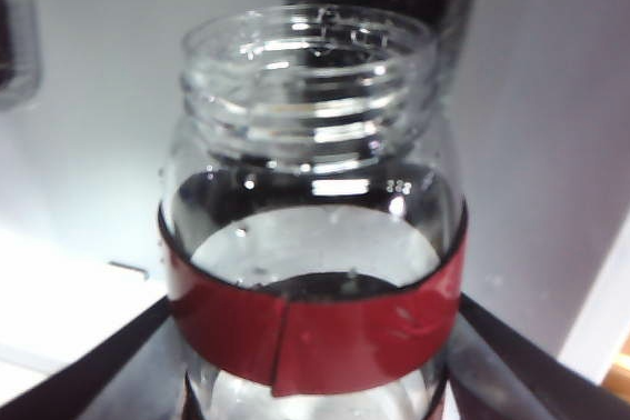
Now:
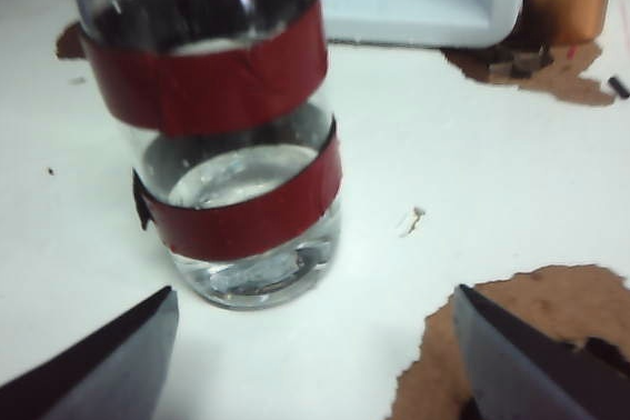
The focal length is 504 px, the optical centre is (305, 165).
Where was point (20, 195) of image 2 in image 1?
out of view
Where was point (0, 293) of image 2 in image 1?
out of view
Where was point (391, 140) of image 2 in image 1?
out of view
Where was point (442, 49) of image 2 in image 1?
out of view
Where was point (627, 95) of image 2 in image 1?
out of view
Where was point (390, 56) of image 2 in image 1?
out of view
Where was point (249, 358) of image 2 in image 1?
out of view
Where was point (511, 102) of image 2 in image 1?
out of view
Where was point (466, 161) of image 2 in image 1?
out of view
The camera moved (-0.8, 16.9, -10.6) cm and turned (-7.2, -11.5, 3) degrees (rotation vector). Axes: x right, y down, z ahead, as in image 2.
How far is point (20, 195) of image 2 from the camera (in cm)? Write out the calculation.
Same point in image 1: out of view, so can't triangulate
Estimated depth ≈ 24.7 cm
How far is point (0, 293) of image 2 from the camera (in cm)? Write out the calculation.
Same point in image 1: out of view, so can't triangulate
Estimated depth ≈ 19.8 cm
